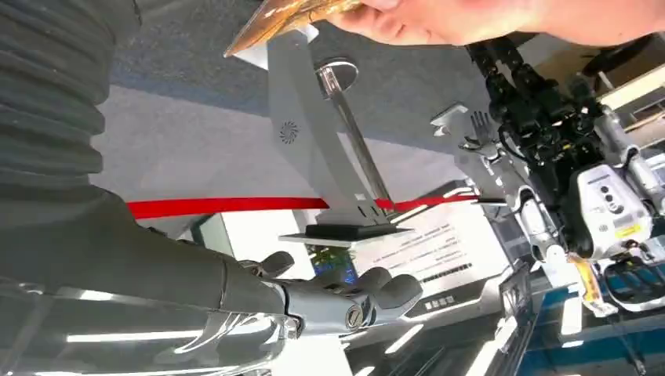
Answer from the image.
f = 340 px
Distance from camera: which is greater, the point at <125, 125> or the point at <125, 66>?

The point at <125, 125>

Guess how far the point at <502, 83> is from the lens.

About 1.80 m

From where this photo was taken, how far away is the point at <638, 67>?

About 2.01 m

